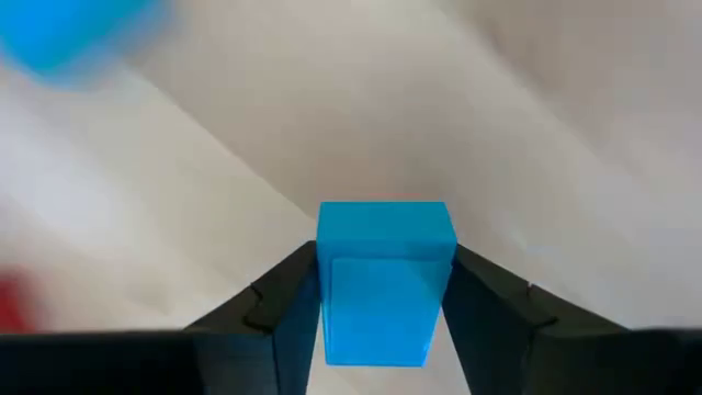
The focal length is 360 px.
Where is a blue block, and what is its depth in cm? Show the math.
Position in the image: (386, 241)
Edges: (320, 284), (446, 284)
Span in the image = 446 − 320 = 126 px
Real span ≈ 3.3 cm
Distance from the camera = focal length × real span ÷ span in the image = 360 × 3.3 ÷ 126 = 9.4 cm
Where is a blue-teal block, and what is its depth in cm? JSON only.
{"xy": [52, 29], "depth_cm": 12.9}
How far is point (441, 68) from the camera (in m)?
0.130
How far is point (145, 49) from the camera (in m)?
0.144
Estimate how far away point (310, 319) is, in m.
0.086
